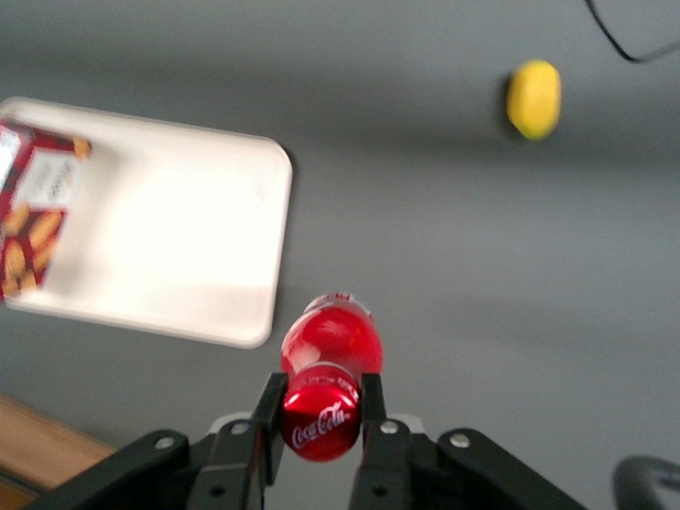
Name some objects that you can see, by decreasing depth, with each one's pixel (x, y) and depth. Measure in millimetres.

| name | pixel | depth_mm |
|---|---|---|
| white tray | [175, 230] | 516 |
| yellow lemon | [533, 102] | 442 |
| red snack box | [40, 170] | 430 |

